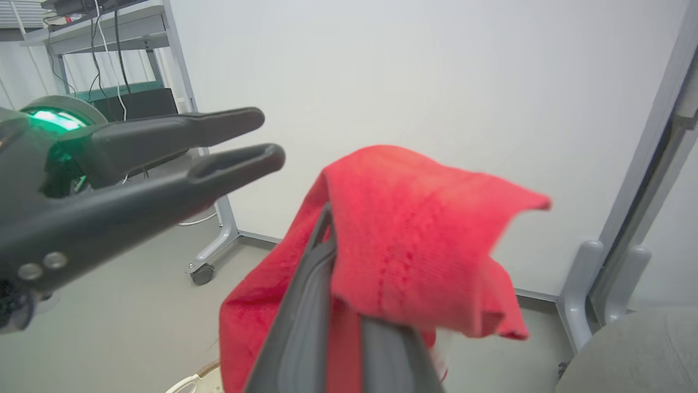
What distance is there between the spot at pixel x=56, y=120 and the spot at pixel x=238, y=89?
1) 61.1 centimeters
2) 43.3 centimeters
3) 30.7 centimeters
1
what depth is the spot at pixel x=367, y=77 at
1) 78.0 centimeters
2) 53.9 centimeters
2
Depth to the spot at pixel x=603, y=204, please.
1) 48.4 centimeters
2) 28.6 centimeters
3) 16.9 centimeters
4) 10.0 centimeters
1
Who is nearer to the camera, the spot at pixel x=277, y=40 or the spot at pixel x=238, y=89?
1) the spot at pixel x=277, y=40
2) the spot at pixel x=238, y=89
1
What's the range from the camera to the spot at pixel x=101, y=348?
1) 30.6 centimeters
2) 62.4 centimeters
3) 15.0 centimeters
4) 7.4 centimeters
2
